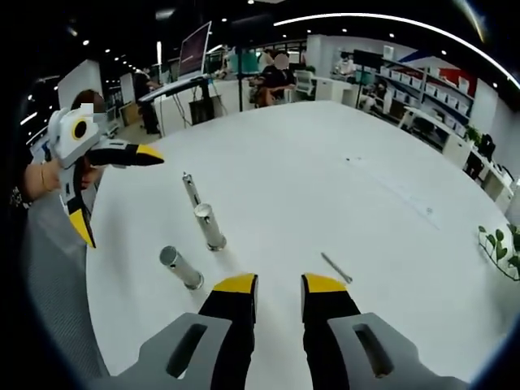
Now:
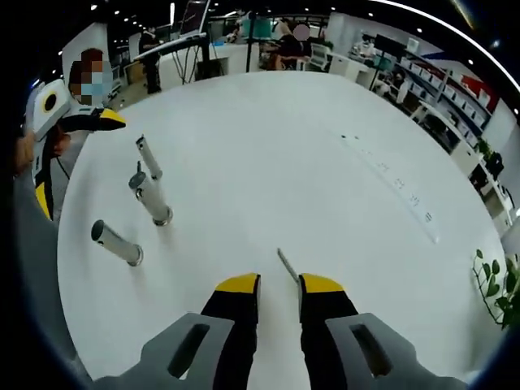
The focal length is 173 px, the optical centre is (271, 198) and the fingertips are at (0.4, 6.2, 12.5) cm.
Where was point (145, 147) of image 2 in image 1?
[192, 184]
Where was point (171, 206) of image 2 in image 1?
[223, 233]
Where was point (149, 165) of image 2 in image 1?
[194, 199]
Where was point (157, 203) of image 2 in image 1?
[216, 230]
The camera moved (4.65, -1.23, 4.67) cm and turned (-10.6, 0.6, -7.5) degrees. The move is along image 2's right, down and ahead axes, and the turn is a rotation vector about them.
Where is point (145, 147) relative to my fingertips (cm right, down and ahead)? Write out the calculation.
In image 1: (192, 184)
Lens distortion: too large to triangulate
Depth by eye ≈ 16.2 cm
Right of the camera ≈ -15.2 cm
Down from the camera ≈ -6.2 cm
Offset = (right, down, depth) − fingertips = (-15.2, -6.2, 16.2) − (0.4, 6.2, 12.5) = (-15.6, -12.4, 3.7) cm
Between the fingers? no
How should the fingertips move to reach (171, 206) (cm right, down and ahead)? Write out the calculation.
In image 1: (223, 233)
Lens distortion: too large to triangulate
Depth by eye ≈ 17.5 cm
Right of the camera ≈ -11.4 cm
Down from the camera ≈ 1.0 cm
Offset = (right, down, depth) − fingertips = (-11.4, 1.0, 17.5) − (0.4, 6.2, 12.5) = (-11.8, -5.2, 5.0) cm
Between the fingers? no
